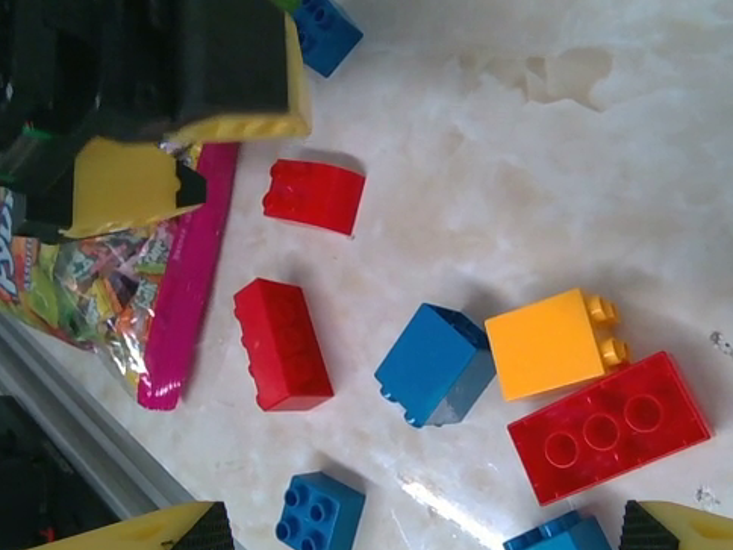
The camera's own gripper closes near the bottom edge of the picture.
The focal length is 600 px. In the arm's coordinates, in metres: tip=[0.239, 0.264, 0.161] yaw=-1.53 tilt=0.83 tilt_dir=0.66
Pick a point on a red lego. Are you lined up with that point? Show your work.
Red lego: at (638, 414)
Going straight down, the gripper lands at: (633, 471)
Offset right in the picture ≈ 0.003 m
Offset up in the picture ≈ 0.019 m
Picture right, in the arm's axes = (cos(yaw), sin(yaw)) = (cos(-1.53), sin(-1.53)) = (0.041, -0.999)
Picture up, in the arm's axes = (-sin(yaw), cos(yaw)) = (0.999, 0.041)
Move = offset right * picture right + offset up * picture up = 0.003 * (0.041, -0.999) + 0.019 * (0.999, 0.041) = (0.019, -0.002) m
Target = tip + move = (0.239, 0.264) + (0.019, -0.002) = (0.258, 0.262) m
Length of the move = sqrt(0.019^2 + (-0.002)^2) = 0.019 m
Lined up (within 0.02 m)? 0.019 < 0.02, so yes
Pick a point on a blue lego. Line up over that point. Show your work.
Blue lego: at (435, 371)
Going straight down, the gripper lands at: (633, 471)
Offset right in the picture ≈ -0.071 m
Offset up in the picture ≈ 0.036 m
Picture right, in the arm's axes = (cos(yaw), sin(yaw)) = (cos(-1.53), sin(-1.53)) = (0.041, -0.999)
Picture up, in the arm's axes = (-sin(yaw), cos(yaw)) = (0.999, 0.041)
Move = offset right * picture right + offset up * picture up = -0.071 * (0.041, -0.999) + 0.036 * (0.999, 0.041) = (0.033, 0.072) m
Target = tip + move = (0.239, 0.264) + (0.033, 0.072) = (0.272, 0.336) m
Length of the move = sqrt(0.033^2 + 0.072^2) = 0.079 m
Lined up to begin with (within 0.02 m)? 0.079 >= 0.02, so no
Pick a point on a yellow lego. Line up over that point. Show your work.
Yellow lego: at (553, 344)
Going straight down, the gripper lands at: (633, 471)
Offset right in the picture ≈ -0.022 m
Offset up in the picture ≈ 0.043 m
Picture right, in the arm's axes = (cos(yaw), sin(yaw)) = (cos(-1.53), sin(-1.53)) = (0.041, -0.999)
Picture up, in the arm's axes = (-sin(yaw), cos(yaw)) = (0.999, 0.041)
Move = offset right * picture right + offset up * picture up = -0.022 * (0.041, -0.999) + 0.043 * (0.999, 0.041) = (0.042, 0.024) m
Target = tip + move = (0.239, 0.264) + (0.042, 0.024) = (0.281, 0.288) m
Length of the move = sqrt(0.042^2 + 0.024^2) = 0.048 m
Lined up to begin with (within 0.02 m)? 0.048 >= 0.02, so no
